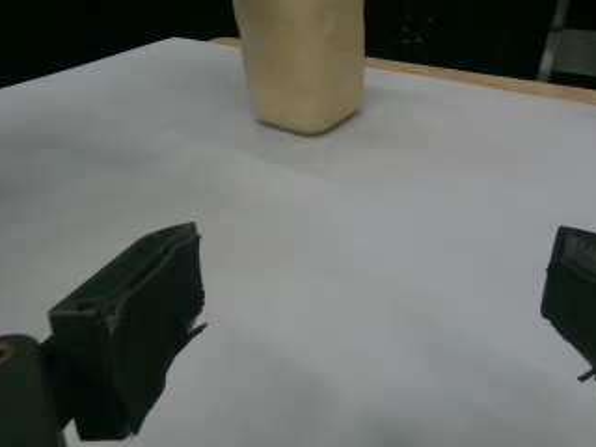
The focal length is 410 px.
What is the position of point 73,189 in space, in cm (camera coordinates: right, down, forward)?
(-16.5, -2.5, 31.1)

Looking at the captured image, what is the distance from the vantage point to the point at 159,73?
0.519 metres

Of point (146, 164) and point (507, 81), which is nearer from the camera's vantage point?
point (146, 164)

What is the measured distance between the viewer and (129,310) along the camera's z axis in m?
0.067

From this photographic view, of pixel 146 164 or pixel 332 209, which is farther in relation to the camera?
pixel 146 164

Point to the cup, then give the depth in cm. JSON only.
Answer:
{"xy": [304, 62], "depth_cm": 29.8}

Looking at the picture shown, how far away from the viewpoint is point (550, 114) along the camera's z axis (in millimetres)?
334

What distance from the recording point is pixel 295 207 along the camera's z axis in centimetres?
26.3

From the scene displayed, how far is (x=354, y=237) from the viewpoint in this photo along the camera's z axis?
0.234m

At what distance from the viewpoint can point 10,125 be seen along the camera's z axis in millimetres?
425

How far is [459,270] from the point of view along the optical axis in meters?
0.204

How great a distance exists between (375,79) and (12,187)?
348 millimetres

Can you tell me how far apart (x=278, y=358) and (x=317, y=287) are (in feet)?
0.143

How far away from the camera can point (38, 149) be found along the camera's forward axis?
371mm

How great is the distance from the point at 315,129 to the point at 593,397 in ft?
0.842

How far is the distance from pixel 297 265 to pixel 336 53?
177 mm

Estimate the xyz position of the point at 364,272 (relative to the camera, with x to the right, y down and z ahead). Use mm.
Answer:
(35, 26, 210)

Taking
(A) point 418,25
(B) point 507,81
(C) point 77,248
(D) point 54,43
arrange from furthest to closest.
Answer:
(A) point 418,25, (D) point 54,43, (B) point 507,81, (C) point 77,248
